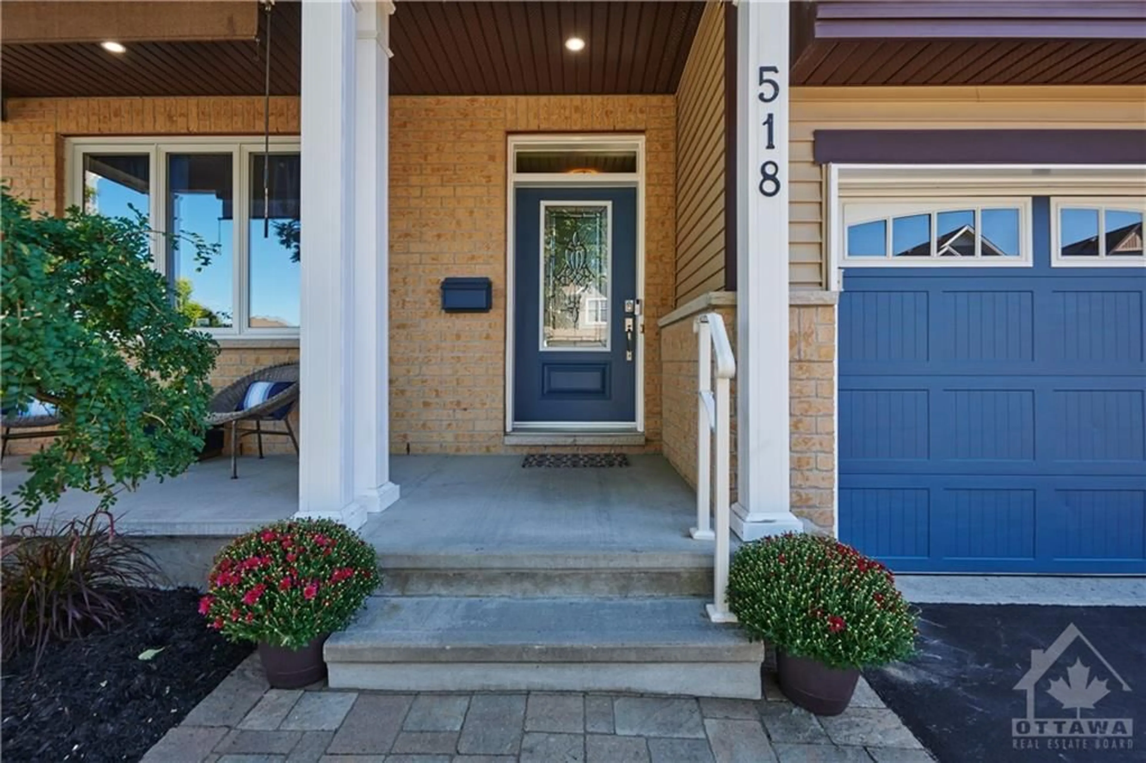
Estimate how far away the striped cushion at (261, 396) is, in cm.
375.6
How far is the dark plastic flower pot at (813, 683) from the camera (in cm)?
183.7
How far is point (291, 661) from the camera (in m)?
1.935
